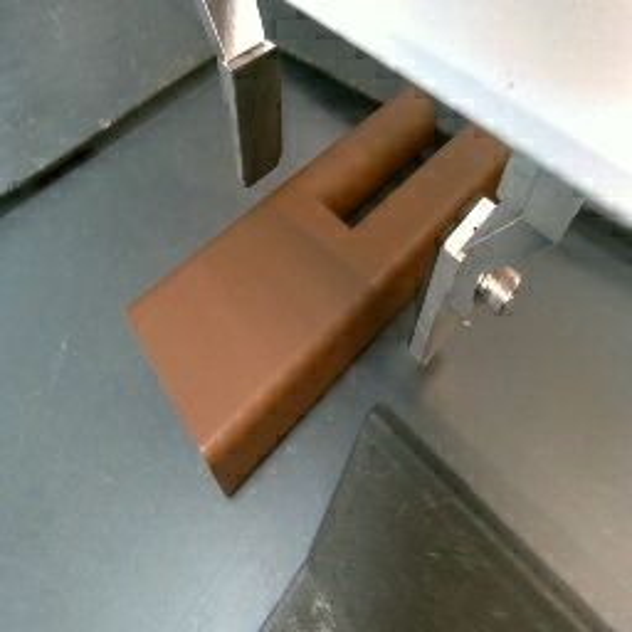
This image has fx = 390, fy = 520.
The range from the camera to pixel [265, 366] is 0.115 m.
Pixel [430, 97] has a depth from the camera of 0.182 m.
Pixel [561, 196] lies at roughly 0.090 m from the camera.
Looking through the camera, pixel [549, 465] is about 0.119 m away.
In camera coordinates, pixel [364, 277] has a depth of 0.129 m.
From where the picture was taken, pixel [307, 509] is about 0.119 m away.
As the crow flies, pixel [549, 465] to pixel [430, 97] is 0.130 m.
